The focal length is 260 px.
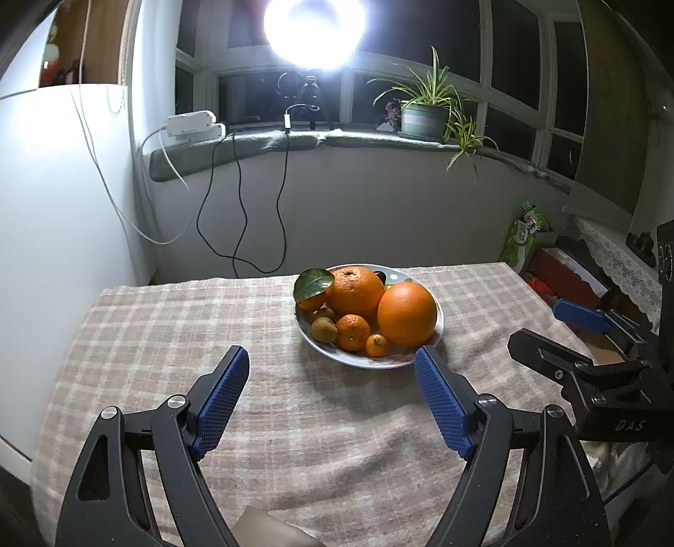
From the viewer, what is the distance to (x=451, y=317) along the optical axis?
1.121 feet

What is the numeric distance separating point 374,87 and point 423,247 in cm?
96.4

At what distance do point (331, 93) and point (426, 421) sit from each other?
1.413 m

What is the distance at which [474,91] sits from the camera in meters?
1.114

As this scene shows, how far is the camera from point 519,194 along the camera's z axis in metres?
0.724

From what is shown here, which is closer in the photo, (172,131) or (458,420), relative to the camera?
(458,420)

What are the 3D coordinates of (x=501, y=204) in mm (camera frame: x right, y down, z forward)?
(593, -265, 742)

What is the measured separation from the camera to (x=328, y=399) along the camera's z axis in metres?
0.240

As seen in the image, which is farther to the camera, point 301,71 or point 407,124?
point 301,71

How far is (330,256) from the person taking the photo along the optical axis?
2.418ft

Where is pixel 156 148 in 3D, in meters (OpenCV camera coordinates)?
(-0.453, -0.339, 0.494)

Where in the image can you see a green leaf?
[313,282]

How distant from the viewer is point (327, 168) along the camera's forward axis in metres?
0.588

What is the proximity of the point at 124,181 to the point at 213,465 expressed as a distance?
0.614m

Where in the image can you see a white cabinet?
(54, 202)

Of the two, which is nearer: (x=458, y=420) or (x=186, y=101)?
(x=458, y=420)

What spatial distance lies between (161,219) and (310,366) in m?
0.578

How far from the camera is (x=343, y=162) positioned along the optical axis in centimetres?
58.6

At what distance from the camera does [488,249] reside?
85.2cm

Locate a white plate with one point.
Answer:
(439,320)
